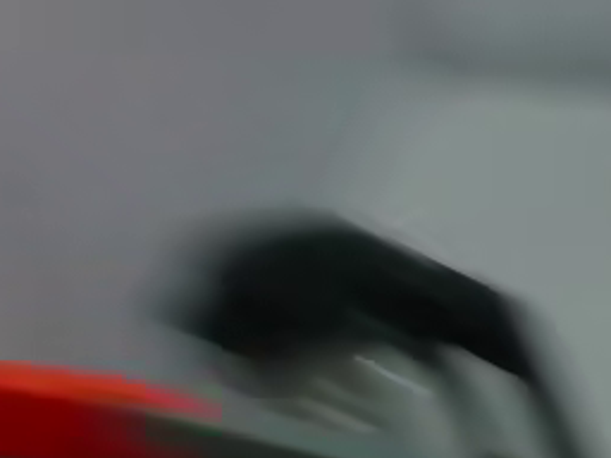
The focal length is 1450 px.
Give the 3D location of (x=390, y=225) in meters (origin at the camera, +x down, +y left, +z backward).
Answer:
(-0.002, -0.040, -0.697)

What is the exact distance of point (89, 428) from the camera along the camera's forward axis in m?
0.318

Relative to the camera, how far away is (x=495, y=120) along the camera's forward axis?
2.499 ft

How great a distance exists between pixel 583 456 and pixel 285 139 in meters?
0.272

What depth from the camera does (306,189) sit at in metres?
0.737

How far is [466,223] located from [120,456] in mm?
394

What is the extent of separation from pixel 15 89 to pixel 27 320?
8.9 cm

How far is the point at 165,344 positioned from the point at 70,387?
32.2 cm

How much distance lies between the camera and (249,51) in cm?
72.0

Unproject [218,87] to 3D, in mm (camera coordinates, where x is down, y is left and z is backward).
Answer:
(-66, 40, -693)

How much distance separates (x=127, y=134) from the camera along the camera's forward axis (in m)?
0.622

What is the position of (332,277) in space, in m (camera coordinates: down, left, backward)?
(0.015, -0.009, -0.462)

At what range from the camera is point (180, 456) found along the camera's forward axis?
0.310 metres

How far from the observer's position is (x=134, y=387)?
0.321m

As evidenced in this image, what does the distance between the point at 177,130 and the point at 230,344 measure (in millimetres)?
217

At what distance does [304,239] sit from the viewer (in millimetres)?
464

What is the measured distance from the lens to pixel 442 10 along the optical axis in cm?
85.7
